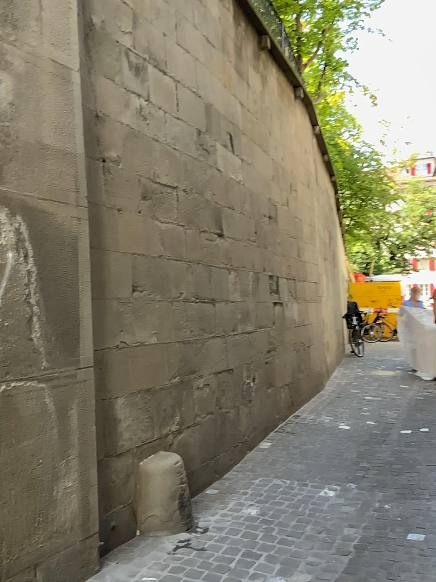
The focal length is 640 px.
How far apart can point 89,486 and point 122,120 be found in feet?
7.47

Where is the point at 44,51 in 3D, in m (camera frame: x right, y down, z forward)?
(-0.90, -1.24, 3.33)

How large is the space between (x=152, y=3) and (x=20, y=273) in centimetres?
264

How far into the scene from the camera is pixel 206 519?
14.1 ft

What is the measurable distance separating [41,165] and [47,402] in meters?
1.20

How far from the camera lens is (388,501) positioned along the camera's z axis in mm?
4443

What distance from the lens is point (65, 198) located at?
11.3 feet

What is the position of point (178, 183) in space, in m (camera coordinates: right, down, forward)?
(-0.30, -0.82, 4.90)

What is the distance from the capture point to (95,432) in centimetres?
371

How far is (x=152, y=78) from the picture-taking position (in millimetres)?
4611

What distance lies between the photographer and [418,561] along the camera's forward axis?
351 cm

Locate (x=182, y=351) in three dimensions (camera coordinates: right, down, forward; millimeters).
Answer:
(-268, 451, 4785)

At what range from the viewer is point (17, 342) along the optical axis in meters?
3.09

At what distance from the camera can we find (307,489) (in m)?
4.79

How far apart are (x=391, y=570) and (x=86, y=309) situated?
216 centimetres

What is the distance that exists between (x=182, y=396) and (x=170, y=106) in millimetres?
2196

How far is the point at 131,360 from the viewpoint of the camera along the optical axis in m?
4.14
